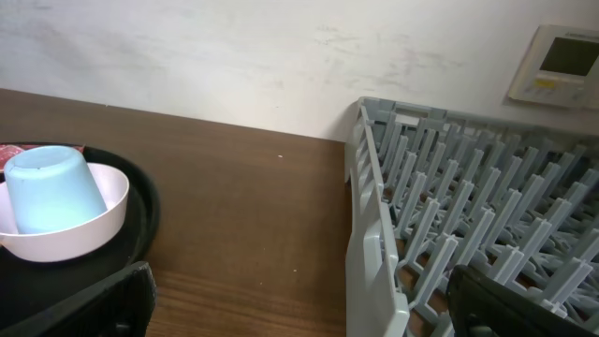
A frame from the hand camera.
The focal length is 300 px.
- Which vertical line of a 3x3 composition grid lies farther from the blue cup: right or left?
- right
- Sorting detections by x ascending, would the blue cup come before or after an object sitting exactly at the image centre?
- before
